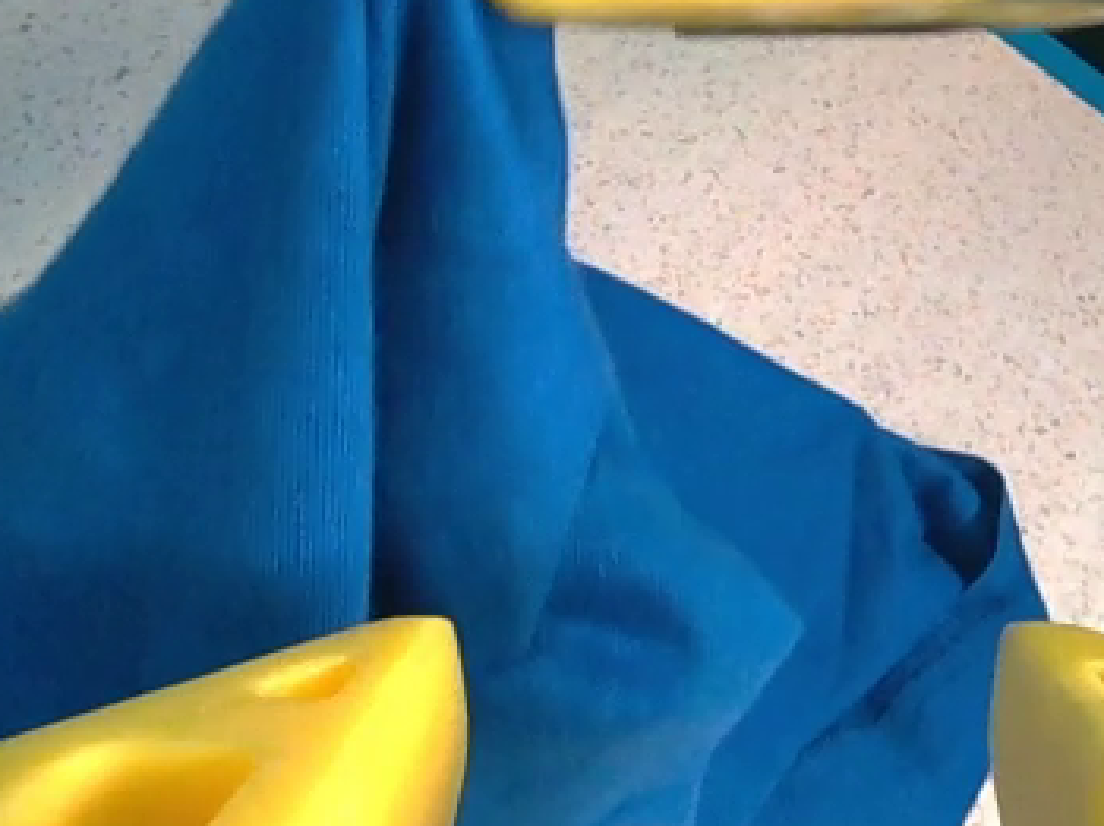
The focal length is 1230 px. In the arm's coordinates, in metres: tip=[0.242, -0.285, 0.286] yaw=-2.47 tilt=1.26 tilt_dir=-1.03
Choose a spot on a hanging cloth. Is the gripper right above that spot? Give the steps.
Hanging cloth: at (367, 395)
Going straight down, the gripper lands: below the image
Error right in the image: about -0.031 m
Error up in the image: about 0.019 m
Image right, in the arm's axes = (cos(yaw), sin(yaw)) = (cos(-2.47), sin(-2.47)) = (-0.783, -0.622)
Image up, in the arm's axes = (-sin(yaw), cos(yaw)) = (0.622, -0.783)
Move = error right * image right + error up * image up = -0.031 * (-0.783, -0.622) + 0.019 * (0.622, -0.783) = (0.036, 0.004) m
Target = tip + move = (0.242, -0.285) + (0.036, 0.004) = (0.278, -0.281) m
Distance to move = sqrt(0.036^2 + 0.004^2) = 0.036 m
Lined up (within 0.02 m)? 0.036 >= 0.02, so no
